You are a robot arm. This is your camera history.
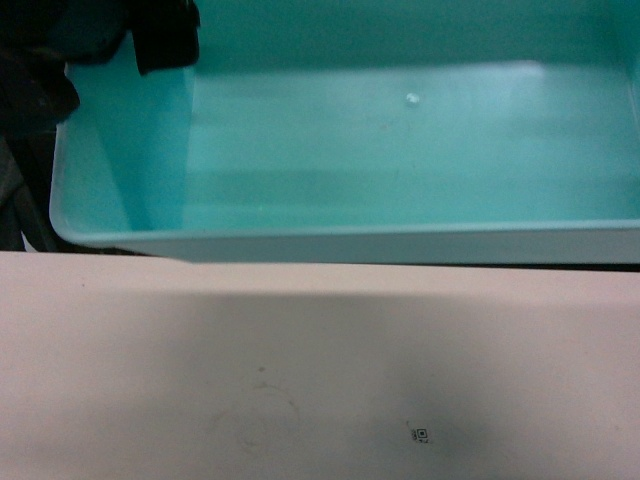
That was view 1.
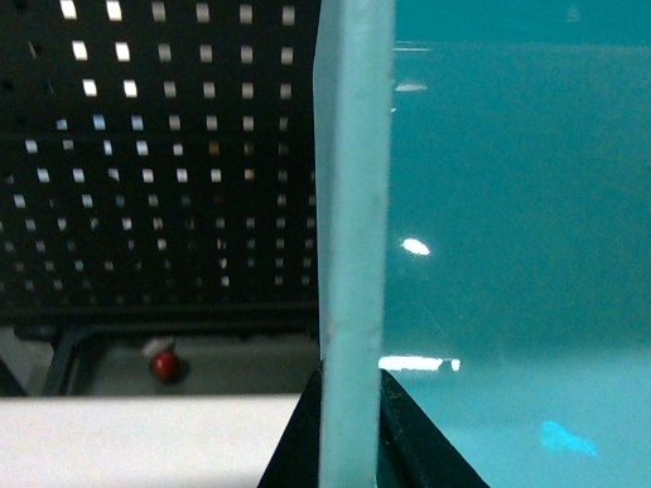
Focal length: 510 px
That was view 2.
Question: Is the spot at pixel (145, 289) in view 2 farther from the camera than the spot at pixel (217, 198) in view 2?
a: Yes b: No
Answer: a

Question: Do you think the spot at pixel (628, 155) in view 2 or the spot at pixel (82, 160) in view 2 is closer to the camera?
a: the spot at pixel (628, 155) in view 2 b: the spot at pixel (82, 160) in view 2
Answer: a

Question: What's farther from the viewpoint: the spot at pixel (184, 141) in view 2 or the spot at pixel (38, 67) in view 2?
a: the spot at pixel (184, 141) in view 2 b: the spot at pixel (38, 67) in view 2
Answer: a

